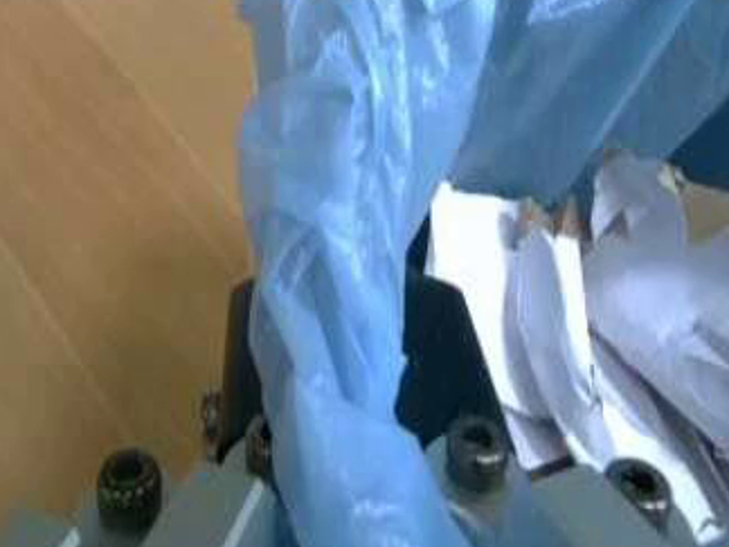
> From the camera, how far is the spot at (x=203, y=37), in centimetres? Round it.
about 59 centimetres
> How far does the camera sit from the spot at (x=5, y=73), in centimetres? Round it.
about 54 centimetres
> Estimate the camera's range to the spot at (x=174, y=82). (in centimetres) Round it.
about 57 centimetres
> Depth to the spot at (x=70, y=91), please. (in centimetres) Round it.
about 54 centimetres
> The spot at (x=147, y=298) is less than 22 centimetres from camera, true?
no
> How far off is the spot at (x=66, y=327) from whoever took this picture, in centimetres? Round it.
about 47 centimetres
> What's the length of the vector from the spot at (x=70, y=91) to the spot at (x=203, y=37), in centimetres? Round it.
about 11 centimetres
